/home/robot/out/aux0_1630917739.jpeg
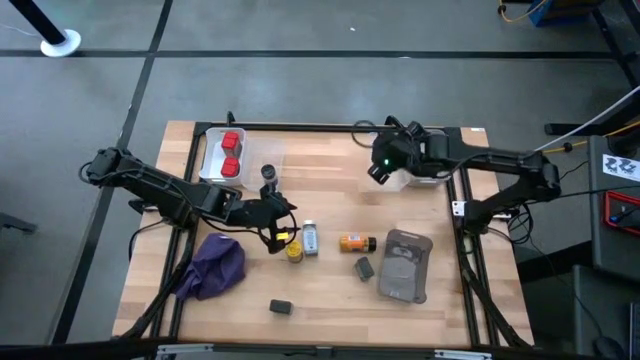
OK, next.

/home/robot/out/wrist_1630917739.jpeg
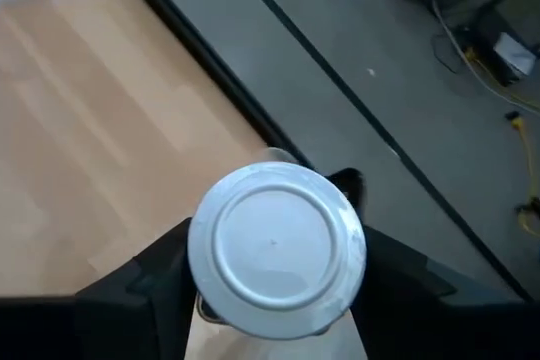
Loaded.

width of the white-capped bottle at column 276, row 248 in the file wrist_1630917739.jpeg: 4.6 cm
